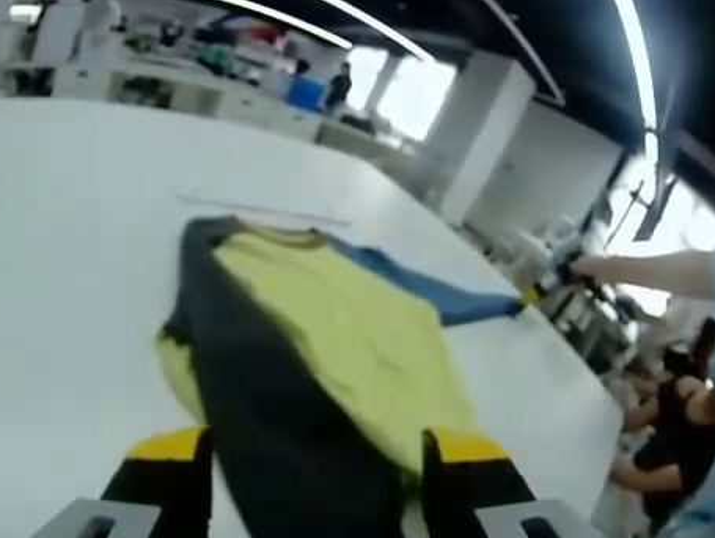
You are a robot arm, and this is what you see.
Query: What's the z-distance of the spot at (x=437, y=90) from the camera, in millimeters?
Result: I'd estimate 4561 millimeters.
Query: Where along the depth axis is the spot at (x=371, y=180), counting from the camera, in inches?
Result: 38.1 inches.
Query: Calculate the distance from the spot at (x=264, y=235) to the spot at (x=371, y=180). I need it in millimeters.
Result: Looks like 640 millimeters.
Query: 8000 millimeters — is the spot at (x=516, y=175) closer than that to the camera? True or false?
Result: true
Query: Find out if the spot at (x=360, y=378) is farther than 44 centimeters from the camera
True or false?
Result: false
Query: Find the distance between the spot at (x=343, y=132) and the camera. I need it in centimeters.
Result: Looks like 263.2 centimeters.
